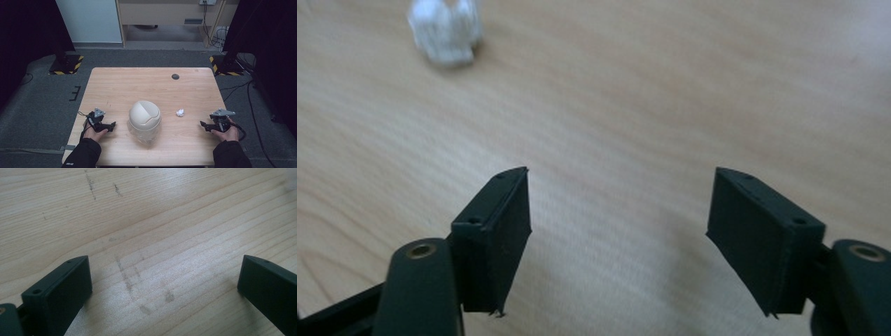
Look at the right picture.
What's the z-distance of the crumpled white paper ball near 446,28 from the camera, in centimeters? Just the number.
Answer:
14.6
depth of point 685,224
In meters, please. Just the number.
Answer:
0.124
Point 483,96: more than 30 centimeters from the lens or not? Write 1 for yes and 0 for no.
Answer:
0
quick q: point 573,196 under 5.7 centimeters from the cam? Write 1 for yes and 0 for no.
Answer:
0
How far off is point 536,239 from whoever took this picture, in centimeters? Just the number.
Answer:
12.1
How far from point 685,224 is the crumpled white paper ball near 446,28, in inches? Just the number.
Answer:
5.6
